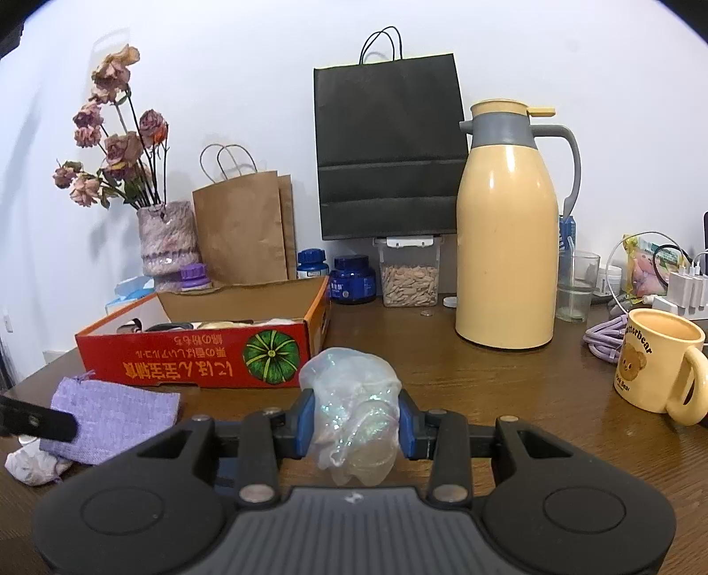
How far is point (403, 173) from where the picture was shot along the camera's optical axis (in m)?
0.492

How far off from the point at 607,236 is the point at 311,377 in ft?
2.493

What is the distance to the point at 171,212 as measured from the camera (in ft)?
1.836

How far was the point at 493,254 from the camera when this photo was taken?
352 millimetres

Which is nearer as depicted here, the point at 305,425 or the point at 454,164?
the point at 305,425

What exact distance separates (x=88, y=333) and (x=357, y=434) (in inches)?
16.83

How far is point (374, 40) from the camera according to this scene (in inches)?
19.54

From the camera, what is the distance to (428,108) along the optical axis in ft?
1.470

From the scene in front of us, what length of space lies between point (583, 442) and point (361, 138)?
0.516 meters

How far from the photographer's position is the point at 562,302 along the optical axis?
0.443 m

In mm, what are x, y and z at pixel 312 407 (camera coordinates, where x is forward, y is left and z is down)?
(123, 16, 34)

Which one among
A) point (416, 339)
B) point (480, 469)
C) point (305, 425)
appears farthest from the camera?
point (416, 339)

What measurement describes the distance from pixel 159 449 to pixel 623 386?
35.6 cm

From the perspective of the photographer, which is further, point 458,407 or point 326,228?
point 326,228

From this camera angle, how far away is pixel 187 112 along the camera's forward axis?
0.579 metres

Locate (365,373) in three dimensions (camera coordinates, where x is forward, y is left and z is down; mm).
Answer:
(134, -4, 22)

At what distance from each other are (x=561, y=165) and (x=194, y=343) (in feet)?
2.411

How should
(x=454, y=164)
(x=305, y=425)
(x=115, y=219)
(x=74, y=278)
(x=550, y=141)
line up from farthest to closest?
(x=74, y=278) > (x=115, y=219) > (x=550, y=141) > (x=454, y=164) > (x=305, y=425)

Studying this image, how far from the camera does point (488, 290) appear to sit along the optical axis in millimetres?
367

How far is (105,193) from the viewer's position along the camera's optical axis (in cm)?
50.7

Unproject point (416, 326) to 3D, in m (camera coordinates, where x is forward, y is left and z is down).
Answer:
(0.475, -0.089, 0.010)

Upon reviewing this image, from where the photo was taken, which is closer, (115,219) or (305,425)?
(305,425)

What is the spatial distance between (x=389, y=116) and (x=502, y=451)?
1.765 ft
